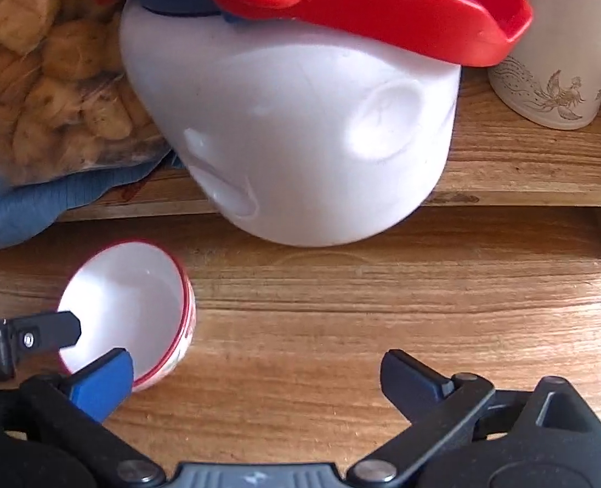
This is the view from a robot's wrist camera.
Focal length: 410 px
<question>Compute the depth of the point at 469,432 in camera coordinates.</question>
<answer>7.4 cm</answer>
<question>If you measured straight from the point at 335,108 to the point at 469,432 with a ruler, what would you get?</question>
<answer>7.8 cm</answer>
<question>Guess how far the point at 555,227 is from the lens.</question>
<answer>21.7 cm</answer>
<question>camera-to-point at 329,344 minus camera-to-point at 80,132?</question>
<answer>4.3 cm</answer>
